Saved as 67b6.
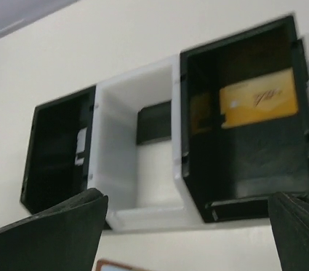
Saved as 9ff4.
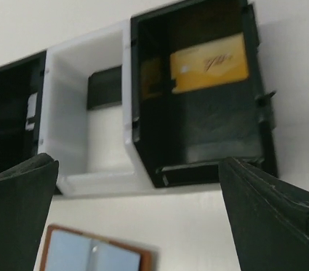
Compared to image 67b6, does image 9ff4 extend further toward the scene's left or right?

right

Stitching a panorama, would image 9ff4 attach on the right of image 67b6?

yes

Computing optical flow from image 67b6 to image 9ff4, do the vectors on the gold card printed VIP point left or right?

left

